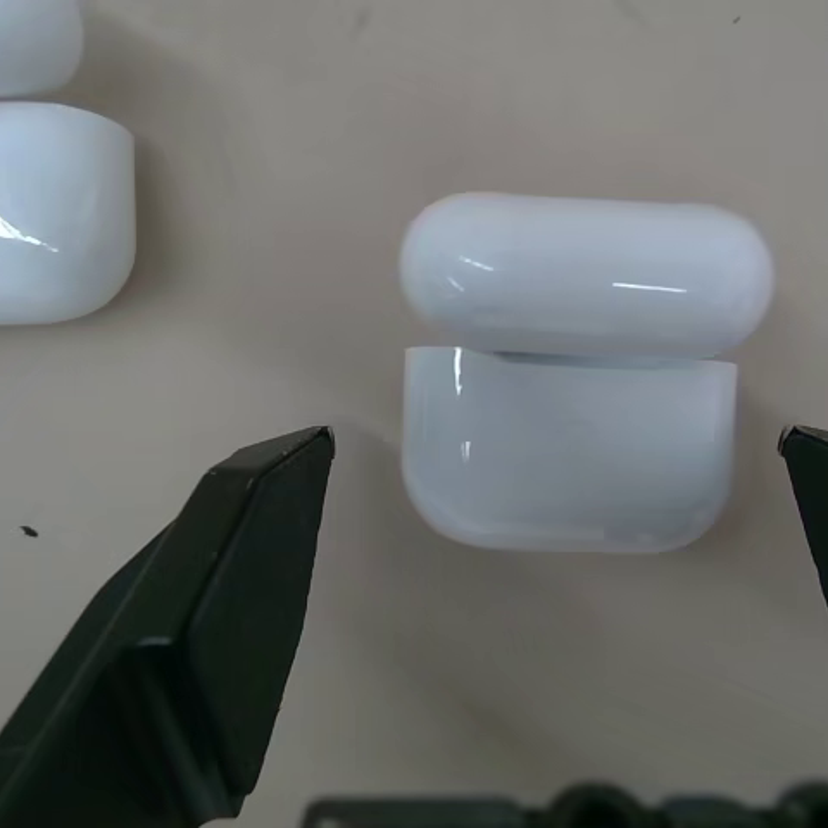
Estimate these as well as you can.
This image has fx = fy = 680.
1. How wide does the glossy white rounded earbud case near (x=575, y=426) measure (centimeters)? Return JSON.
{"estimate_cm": 5}
